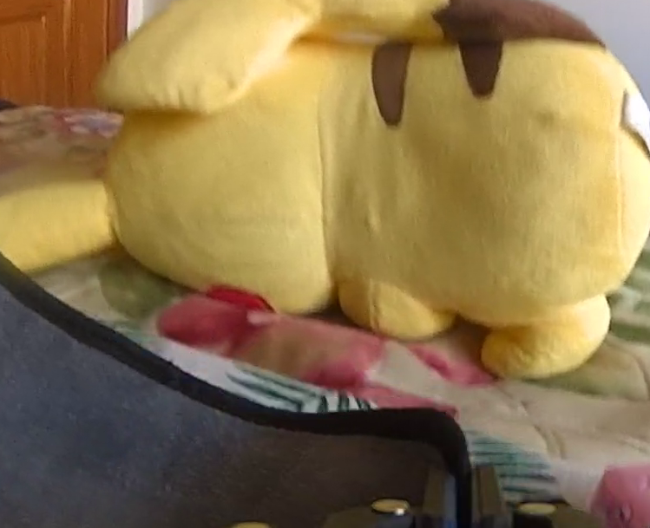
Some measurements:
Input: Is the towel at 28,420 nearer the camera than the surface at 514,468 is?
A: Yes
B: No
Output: A
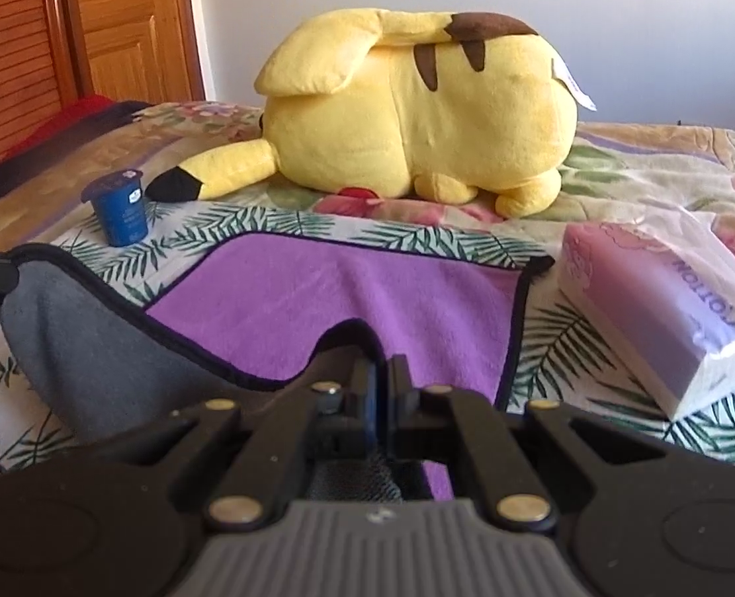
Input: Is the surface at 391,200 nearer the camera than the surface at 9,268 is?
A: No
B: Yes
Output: A
